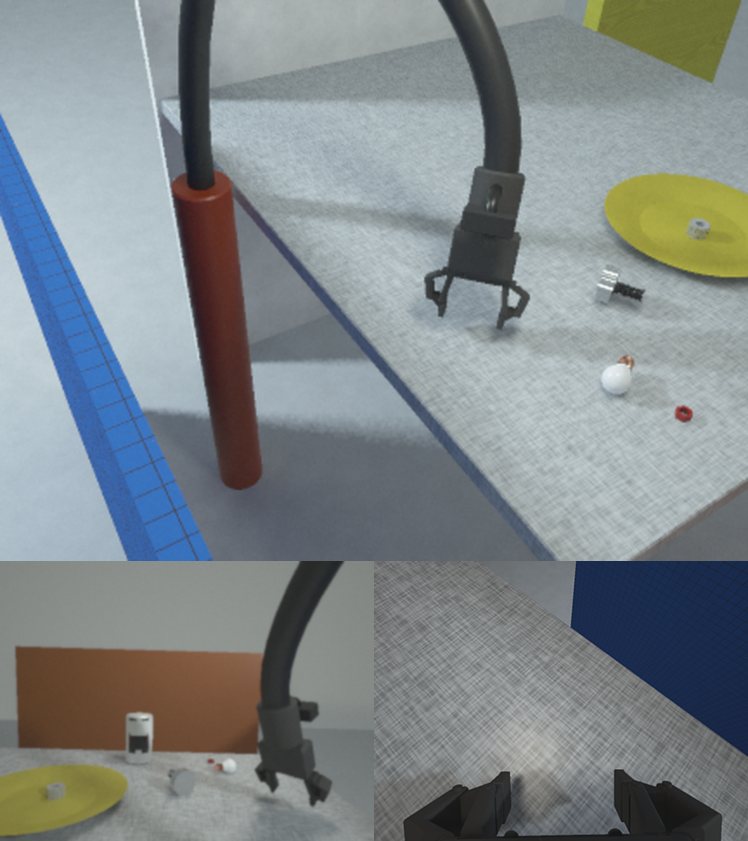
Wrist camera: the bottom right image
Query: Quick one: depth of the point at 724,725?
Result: 55.5 cm
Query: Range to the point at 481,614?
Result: 19.6 cm
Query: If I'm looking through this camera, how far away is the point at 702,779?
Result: 14.5 cm
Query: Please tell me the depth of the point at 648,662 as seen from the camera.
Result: 58.7 cm
